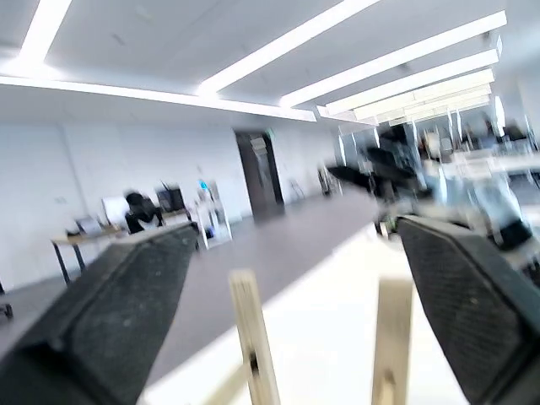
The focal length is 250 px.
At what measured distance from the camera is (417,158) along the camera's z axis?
32.1cm

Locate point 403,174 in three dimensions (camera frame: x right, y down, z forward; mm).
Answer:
(147, -52, 320)

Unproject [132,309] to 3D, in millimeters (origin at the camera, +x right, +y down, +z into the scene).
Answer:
(-37, 22, 61)

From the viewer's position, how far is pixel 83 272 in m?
0.060

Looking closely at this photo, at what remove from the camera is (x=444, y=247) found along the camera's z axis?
0.068 m

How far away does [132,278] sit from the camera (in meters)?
0.061

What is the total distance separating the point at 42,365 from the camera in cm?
4.3

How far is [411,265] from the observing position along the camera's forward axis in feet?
0.288

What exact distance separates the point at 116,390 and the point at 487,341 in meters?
0.081

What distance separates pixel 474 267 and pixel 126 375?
0.083 metres

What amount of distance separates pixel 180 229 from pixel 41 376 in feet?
0.162

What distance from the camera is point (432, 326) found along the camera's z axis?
0.250 feet

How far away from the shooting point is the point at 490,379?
5.3cm

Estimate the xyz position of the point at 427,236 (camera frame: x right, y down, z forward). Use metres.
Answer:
(0.042, 0.006, 0.076)

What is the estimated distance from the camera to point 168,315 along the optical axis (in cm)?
7.6

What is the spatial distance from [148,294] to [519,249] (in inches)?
17.26

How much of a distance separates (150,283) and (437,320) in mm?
79

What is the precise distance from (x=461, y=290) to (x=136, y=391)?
0.082m
